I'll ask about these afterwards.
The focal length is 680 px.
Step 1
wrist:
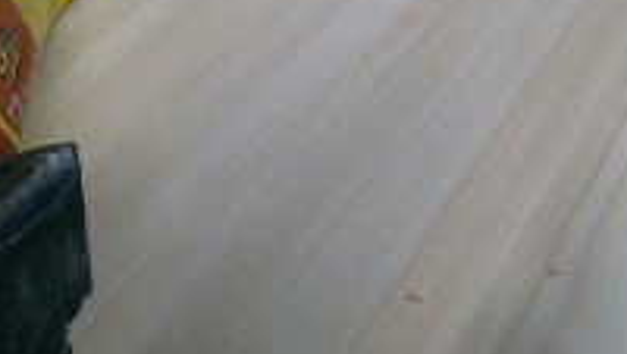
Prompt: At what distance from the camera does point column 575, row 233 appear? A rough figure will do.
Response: 13cm

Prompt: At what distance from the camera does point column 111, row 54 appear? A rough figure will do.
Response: 15cm

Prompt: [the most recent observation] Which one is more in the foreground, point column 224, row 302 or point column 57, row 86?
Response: point column 224, row 302

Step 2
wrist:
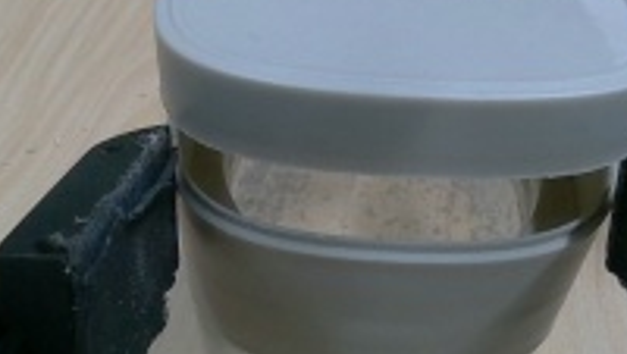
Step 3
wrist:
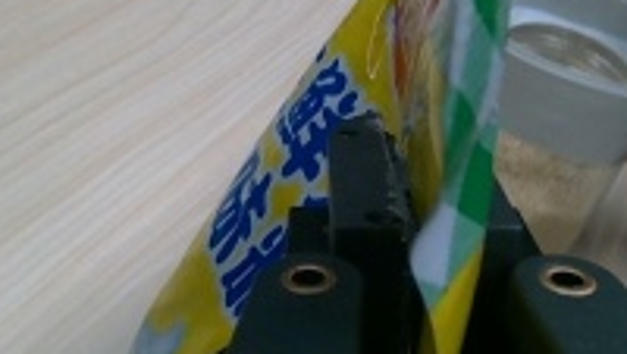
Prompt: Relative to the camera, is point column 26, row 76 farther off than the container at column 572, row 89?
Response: yep

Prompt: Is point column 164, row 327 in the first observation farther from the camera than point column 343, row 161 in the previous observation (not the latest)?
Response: yep

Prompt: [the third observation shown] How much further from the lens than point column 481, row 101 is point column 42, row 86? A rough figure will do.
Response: 27cm

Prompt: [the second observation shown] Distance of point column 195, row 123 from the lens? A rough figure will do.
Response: 8cm

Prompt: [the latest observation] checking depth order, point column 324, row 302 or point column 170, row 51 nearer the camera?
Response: point column 324, row 302

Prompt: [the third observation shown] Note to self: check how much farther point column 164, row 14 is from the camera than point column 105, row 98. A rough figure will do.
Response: 6cm

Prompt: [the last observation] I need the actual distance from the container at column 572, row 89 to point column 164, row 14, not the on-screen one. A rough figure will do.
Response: 25cm

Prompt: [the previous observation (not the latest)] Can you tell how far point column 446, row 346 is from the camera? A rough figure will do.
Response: 9cm

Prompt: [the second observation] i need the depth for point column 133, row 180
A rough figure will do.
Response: 8cm

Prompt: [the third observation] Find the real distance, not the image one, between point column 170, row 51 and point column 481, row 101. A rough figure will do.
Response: 33cm

